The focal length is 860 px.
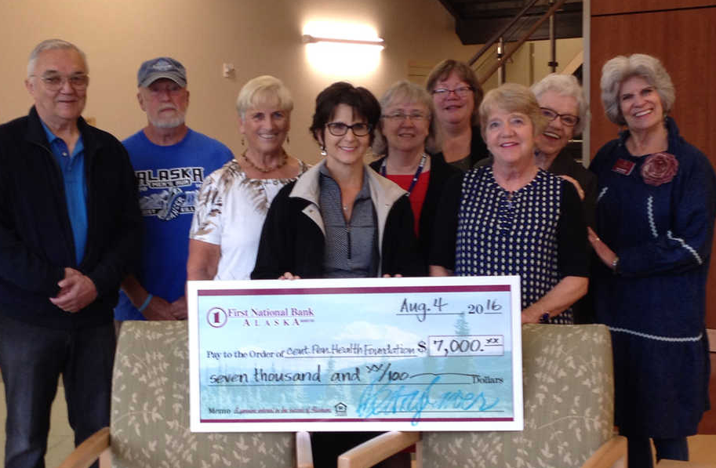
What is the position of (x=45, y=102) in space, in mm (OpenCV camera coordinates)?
(-1018, -429, 2795)

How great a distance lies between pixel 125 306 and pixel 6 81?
434 cm

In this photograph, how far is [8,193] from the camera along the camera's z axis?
2718 millimetres

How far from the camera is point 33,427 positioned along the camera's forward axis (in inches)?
108

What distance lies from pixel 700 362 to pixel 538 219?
31.2 inches

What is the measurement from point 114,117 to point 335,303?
576cm

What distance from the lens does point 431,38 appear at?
10.8 m

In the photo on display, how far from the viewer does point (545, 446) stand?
2196 mm

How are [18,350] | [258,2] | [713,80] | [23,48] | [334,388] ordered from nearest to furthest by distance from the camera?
[334,388] < [18,350] < [713,80] < [23,48] < [258,2]

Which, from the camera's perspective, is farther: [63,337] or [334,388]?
[63,337]

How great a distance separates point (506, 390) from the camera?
2.18 m

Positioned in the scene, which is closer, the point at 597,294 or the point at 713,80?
the point at 597,294

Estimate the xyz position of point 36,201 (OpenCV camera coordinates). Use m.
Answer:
(-1.02, -0.10, 2.72)

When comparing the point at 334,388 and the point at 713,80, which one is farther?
the point at 713,80

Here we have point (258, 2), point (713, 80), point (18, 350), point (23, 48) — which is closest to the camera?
point (18, 350)

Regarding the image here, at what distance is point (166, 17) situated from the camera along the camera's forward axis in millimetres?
7906

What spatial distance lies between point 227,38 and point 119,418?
674 centimetres

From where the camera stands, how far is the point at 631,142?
9.35 ft

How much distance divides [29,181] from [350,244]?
3.50 ft

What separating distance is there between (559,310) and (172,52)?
6.34 m

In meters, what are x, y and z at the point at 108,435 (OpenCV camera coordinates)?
(-0.66, 0.54, 2.29)

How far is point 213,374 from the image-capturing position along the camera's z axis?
2207 millimetres

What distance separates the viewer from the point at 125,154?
296 cm
